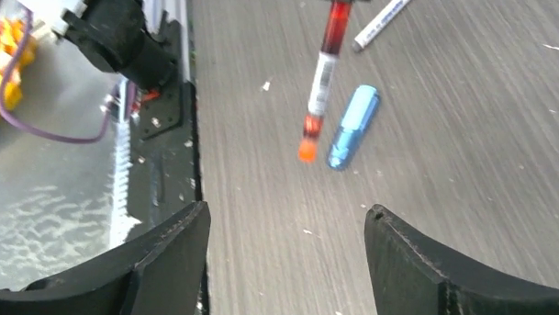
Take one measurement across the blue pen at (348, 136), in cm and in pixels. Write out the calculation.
Physical size ≈ 8.8 cm
Opposite edges: (333, 168), (372, 87)
Size in pixels = √((372 - 333)² + (168 - 87)²) = 90 px
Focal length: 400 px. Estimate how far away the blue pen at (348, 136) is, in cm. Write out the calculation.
Depth = focal length · physical size / size in pixels = 400 · 8.8 / 90 = 39.1 cm
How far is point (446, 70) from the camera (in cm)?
37.3
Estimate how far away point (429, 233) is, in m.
0.322
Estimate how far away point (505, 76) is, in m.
0.345
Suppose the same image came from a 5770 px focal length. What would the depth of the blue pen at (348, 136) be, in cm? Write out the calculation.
Depth = focal length · physical size / size in pixels = 5770 · 8.8 / 90 = 564.2 cm
